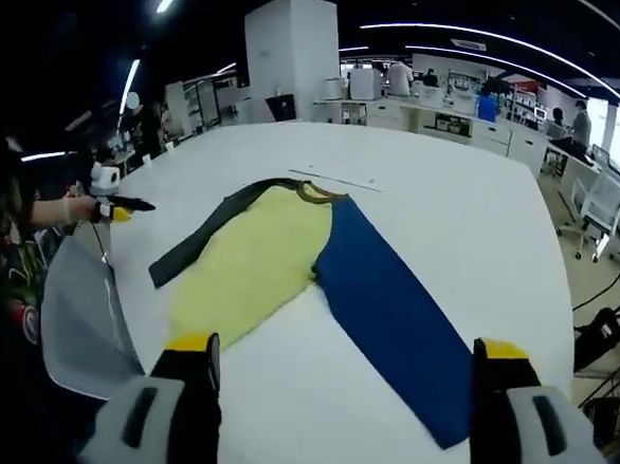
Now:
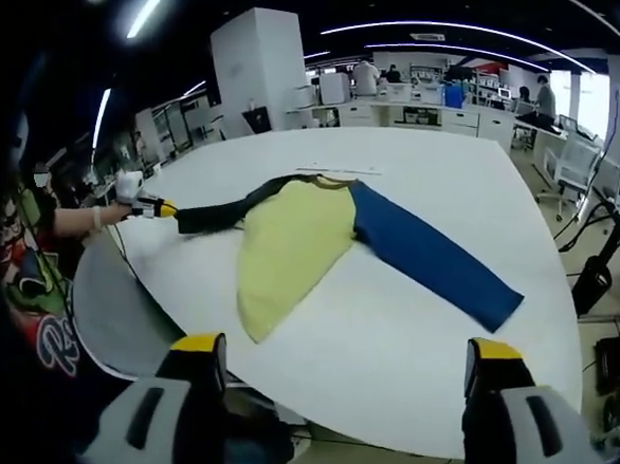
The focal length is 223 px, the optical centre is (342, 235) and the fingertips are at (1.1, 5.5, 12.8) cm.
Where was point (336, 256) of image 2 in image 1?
[282, 300]
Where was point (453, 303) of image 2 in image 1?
[401, 397]
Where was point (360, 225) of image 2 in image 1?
[321, 263]
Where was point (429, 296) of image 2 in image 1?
[372, 380]
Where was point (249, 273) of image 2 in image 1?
[187, 301]
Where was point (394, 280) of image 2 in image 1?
[337, 346]
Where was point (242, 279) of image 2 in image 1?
[178, 307]
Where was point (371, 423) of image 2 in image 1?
out of view
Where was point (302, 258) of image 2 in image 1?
[245, 293]
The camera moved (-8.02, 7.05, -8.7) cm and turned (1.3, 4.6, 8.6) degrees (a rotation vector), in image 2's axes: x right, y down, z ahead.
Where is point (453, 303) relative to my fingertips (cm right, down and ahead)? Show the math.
Match in image 1: (401, 397)
Lens distortion: too large to triangulate
Estimated depth: about 26.7 cm
Right of the camera: about 15.1 cm
Down from the camera: about 9.4 cm
From the fingertips = (right, down, depth) - fingertips = (15.1, 9.4, 26.7) - (1.1, 5.5, 12.8) = (14.0, 3.9, 13.9) cm
Would the fingertips close on that exact spot? no
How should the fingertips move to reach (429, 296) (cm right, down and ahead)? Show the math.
Match in image 1: (372, 380)
Lens distortion: too large to triangulate
Estimated depth: about 28.4 cm
Right of the camera: about 12.0 cm
Down from the camera: about 8.5 cm
From the fingertips = (right, down, depth) - fingertips = (12.0, 8.5, 28.4) - (1.1, 5.5, 12.8) = (10.9, 3.0, 15.6) cm
Would the fingertips close on that exact spot? no
